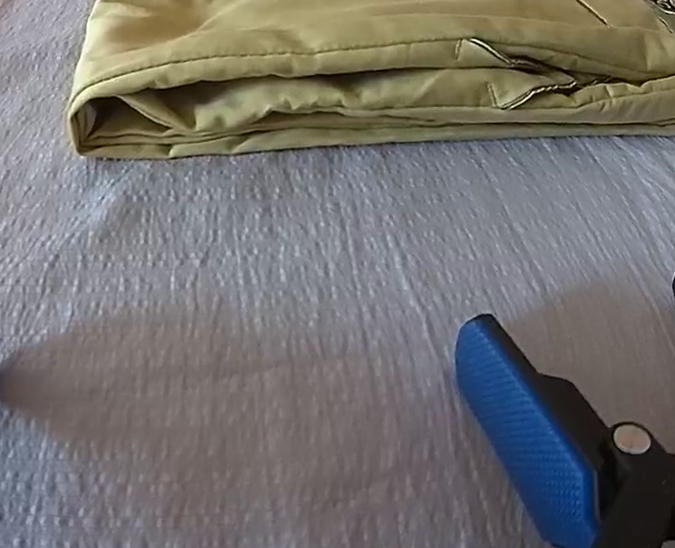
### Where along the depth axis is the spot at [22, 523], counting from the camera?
approx. 87 mm

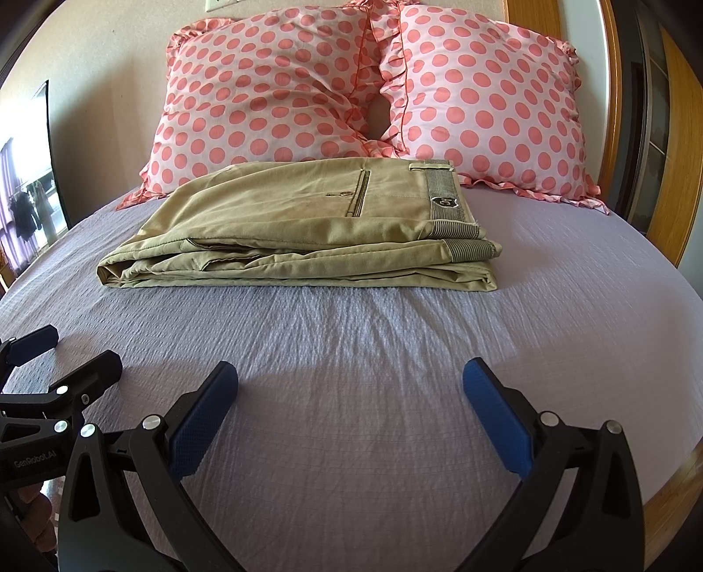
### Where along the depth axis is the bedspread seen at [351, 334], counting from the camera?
approx. 136 mm

